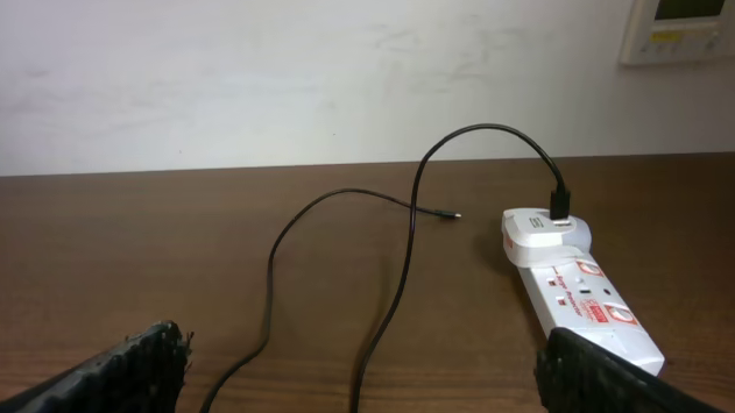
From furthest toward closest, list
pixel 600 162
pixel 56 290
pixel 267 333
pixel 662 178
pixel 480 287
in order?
pixel 600 162, pixel 662 178, pixel 56 290, pixel 480 287, pixel 267 333

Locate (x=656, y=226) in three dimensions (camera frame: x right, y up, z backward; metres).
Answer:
(0.329, -0.023, -0.428)

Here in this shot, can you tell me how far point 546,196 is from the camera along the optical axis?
19.85 inches

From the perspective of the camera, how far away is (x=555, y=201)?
1.100 feet

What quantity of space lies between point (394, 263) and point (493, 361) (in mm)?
141

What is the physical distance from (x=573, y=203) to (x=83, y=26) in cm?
72.8

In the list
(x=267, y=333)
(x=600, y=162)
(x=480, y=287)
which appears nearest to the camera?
(x=267, y=333)

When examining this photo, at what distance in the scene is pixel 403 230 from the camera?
17.68 inches

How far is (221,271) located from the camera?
40.2 centimetres

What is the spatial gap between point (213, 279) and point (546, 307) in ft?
1.035

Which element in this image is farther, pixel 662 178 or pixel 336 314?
pixel 662 178

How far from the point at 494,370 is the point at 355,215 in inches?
10.08

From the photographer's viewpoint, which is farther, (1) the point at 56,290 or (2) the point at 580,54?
(2) the point at 580,54

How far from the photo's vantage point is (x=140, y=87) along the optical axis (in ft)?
1.912

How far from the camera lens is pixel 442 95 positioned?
571mm

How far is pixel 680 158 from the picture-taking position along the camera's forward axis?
1.911ft

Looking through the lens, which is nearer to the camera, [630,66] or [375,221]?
[375,221]

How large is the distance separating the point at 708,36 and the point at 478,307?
50.7 centimetres

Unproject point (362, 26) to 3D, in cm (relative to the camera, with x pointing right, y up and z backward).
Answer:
(-0.7, 25.3, -52.7)

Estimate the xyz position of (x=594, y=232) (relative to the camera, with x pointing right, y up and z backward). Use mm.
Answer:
(256, -29, -425)

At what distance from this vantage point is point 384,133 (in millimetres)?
605

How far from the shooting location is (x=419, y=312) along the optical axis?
0.336 meters

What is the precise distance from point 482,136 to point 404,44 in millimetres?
188
